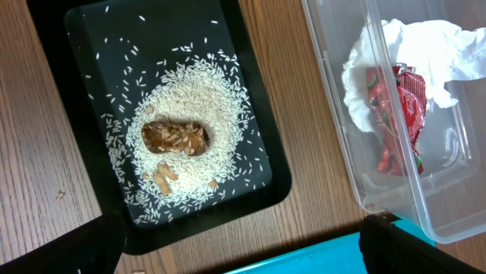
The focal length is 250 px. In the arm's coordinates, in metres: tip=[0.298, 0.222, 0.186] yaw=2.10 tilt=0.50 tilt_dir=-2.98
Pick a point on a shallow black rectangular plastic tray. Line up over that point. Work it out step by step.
Shallow black rectangular plastic tray: pixel (147, 238)
Where the gripper would land: (209, 168)
Offset right in the picture ≈ -0.066 m
Offset up in the picture ≈ -0.076 m
Picture right, in the arm's axes = (cos(yaw), sin(yaw)) = (cos(2.10), sin(2.10)) = (-0.505, 0.863)
Picture up, in the arm's axes = (-sin(yaw), cos(yaw)) = (-0.863, -0.505)
Move = offset right × picture right + offset up × picture up = -0.066 × (-0.505, 0.863) + (-0.076) × (-0.863, -0.505) = (0.099, -0.019) m
New position = tip + move = (0.298, 0.222) + (0.099, -0.019) = (0.397, 0.203) m
Length of the move = √(0.099² + (-0.019)²) = 0.101 m
Lined up before the move (within 0.02 m)? 0.101 ≥ 0.02, so no
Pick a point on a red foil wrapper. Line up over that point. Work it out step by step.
Red foil wrapper: pixel (411, 83)
Where the gripper would land: (209, 168)
Offset right in the picture ≈ 0.207 m
Offset up in the picture ≈ 0.096 m
Picture right, in the arm's axes = (cos(yaw), sin(yaw)) = (cos(2.10), sin(2.10)) = (-0.505, 0.863)
Picture up, in the arm's axes = (-sin(yaw), cos(yaw)) = (-0.863, -0.505)
Move = offset right × picture right + offset up × picture up = 0.207 × (-0.505, 0.863) + 0.096 × (-0.863, -0.505) = (-0.187, 0.130) m
New position = tip + move = (0.298, 0.222) + (-0.187, 0.130) = (0.111, 0.352) m
Length of the move = √((-0.187)² + 0.130²) = 0.228 m
Lined up before the move (within 0.02 m)? 0.228 ≥ 0.02, so no
